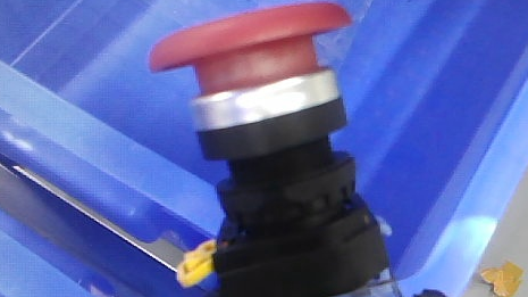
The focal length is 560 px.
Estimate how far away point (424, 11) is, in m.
0.440
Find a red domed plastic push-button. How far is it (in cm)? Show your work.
Location: (262, 47)
Edge pixels: (243, 14), (260, 84)
Span in the image = sqrt((260 - 243)**2 + (84 - 14)**2) = 72 px
Physical span ~ 1.2 cm
Distance = focal length * physical span / span in the image = 560 * 1.2 / 72 = 9.3 cm
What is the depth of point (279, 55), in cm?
9.8
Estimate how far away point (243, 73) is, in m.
0.097
